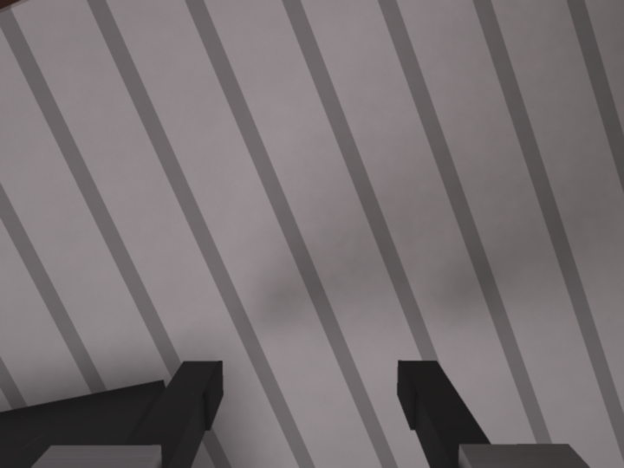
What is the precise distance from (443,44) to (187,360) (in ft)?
0.455

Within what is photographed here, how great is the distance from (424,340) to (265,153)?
87mm

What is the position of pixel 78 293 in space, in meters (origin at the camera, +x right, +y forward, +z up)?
(-0.081, 0.163, -0.021)

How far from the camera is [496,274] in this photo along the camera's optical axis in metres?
0.166

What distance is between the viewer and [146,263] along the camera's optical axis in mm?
162

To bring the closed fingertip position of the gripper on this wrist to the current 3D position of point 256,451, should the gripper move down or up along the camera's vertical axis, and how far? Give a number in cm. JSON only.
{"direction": "down", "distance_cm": 3.9}

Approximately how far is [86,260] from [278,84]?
8.9 cm

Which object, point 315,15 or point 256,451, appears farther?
point 256,451

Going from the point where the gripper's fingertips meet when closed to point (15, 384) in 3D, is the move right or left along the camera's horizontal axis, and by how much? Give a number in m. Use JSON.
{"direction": "left", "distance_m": 0.105}

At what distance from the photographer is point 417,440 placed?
0.175 m

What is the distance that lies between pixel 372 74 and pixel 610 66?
0.080 meters

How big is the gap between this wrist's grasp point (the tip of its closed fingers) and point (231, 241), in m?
0.054

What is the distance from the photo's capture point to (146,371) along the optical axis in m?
0.168

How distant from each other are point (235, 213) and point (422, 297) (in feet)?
0.236

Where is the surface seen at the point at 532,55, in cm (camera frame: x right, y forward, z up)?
(7.3, 15.5, 5.9)

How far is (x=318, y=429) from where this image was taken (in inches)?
6.83

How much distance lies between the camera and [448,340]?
0.170 meters

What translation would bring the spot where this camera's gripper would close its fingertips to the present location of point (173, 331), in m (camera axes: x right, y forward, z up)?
(-0.048, 0.031, 0.007)

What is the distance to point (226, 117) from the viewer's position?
0.155m

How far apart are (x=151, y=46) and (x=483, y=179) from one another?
0.388ft

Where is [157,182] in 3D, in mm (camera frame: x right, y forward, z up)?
(-52, 158, 17)

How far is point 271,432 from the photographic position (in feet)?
0.568

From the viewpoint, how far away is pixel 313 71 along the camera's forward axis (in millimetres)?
154
